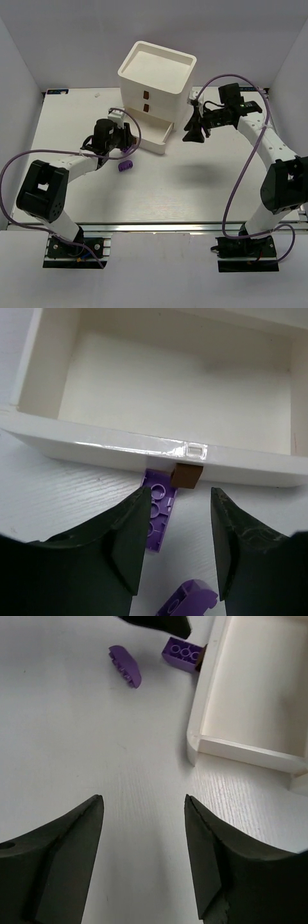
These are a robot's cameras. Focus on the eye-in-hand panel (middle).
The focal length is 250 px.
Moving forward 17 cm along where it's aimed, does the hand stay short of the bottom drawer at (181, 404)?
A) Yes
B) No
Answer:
B)
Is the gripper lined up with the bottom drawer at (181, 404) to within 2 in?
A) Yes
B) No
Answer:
A)
